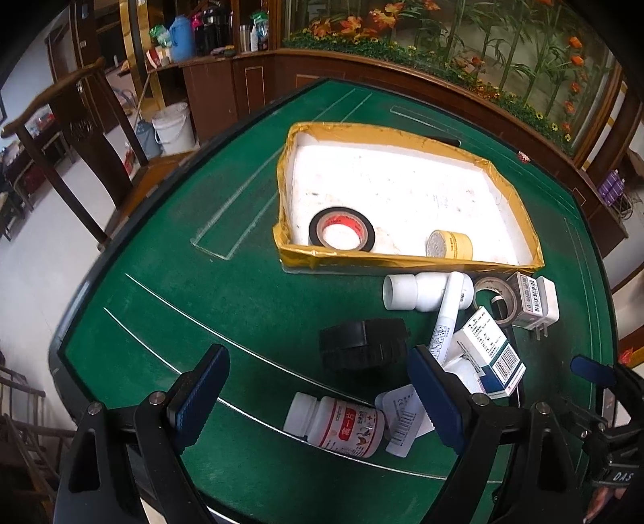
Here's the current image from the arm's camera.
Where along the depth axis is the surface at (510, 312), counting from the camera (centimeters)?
18.3 cm
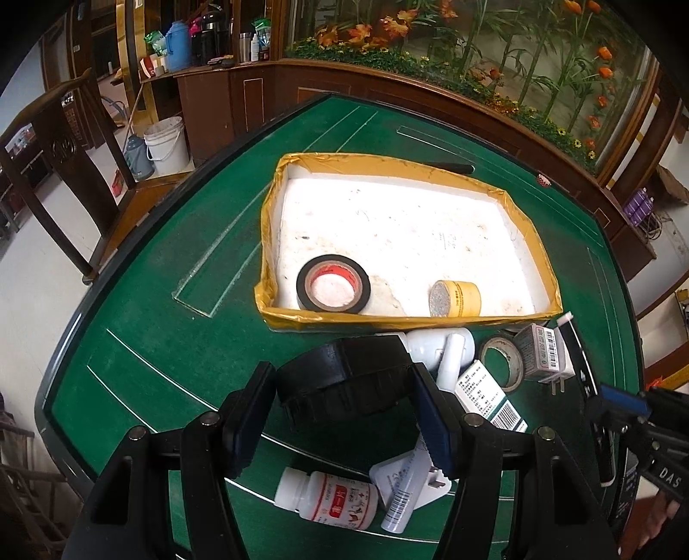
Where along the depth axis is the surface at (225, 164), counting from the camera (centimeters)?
31.4 cm
